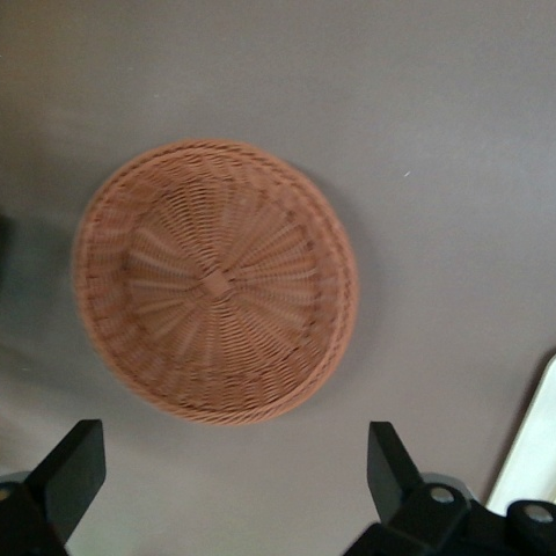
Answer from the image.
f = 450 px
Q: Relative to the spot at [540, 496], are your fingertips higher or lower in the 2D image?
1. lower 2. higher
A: 2.
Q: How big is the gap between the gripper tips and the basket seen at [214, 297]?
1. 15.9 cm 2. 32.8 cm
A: 2.
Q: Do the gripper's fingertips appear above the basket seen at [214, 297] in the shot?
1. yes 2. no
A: 2.
